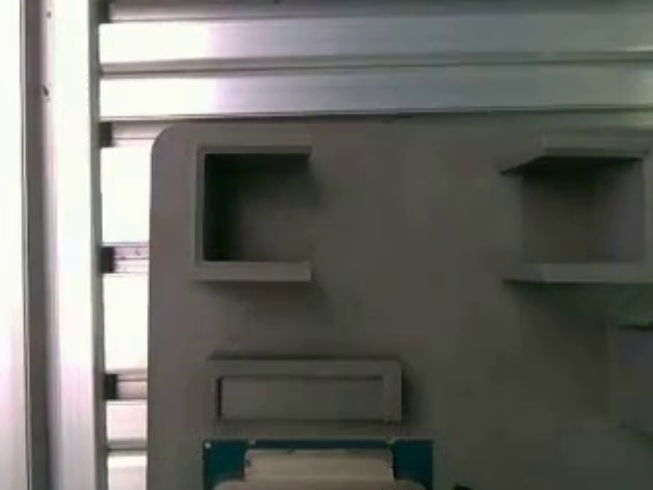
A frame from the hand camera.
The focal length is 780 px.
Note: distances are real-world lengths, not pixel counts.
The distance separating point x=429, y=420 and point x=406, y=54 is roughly 11.6 centimetres.
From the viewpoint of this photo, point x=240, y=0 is 24.9 centimetres away.
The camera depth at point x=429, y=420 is 24.4 centimetres.
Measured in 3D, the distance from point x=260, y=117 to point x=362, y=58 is 3.8 centimetres.
